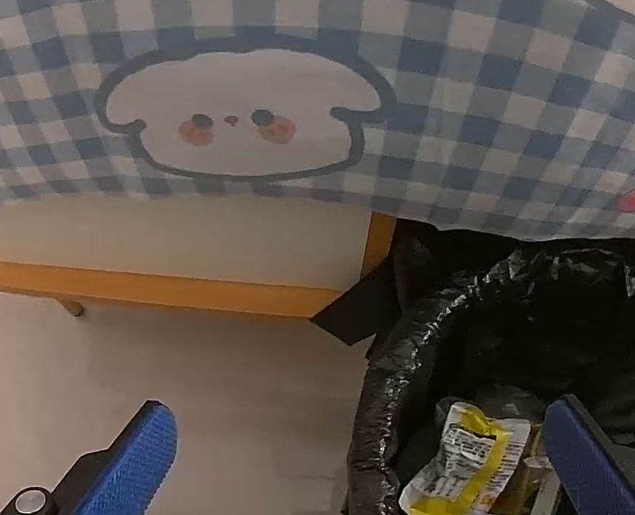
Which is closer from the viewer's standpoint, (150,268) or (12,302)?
(150,268)

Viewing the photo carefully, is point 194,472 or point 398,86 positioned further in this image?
point 194,472

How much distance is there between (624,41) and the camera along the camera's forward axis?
0.411 feet

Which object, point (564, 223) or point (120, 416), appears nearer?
point (564, 223)

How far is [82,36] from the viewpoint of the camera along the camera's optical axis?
0.485 feet

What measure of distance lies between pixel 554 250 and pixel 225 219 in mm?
212

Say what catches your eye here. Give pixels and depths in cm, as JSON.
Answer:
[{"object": "crumpled yellow wrapper", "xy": [463, 466], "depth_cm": 29.3}]

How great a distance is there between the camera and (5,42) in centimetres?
14.5

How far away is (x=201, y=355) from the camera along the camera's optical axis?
50.9 cm

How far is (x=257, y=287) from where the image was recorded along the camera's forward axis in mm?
366

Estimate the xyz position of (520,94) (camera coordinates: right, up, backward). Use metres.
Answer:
(0.076, 0.063, -0.155)

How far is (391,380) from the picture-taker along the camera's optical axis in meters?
0.230

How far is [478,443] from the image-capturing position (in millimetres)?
292

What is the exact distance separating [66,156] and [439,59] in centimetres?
18.0

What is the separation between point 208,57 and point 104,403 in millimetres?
453

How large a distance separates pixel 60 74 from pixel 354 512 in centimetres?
23.9

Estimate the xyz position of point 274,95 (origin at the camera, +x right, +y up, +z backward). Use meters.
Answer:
(-0.018, 0.064, -0.172)

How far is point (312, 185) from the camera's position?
216 millimetres
